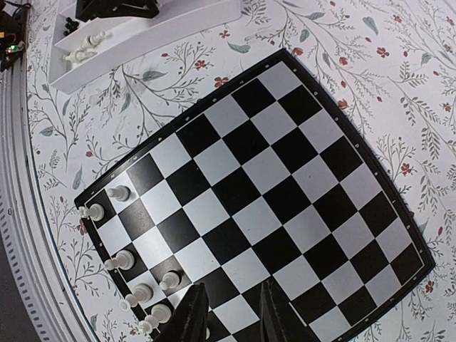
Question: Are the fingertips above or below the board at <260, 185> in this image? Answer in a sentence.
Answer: In the image, the fingertips are below the board at <260, 185>.

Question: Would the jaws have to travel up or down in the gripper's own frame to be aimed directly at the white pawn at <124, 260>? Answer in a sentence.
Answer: Move the gripper down.

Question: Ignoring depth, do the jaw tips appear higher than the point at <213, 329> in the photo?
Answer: Yes.

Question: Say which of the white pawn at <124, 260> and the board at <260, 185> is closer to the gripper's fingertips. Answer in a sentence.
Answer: The board is closer.

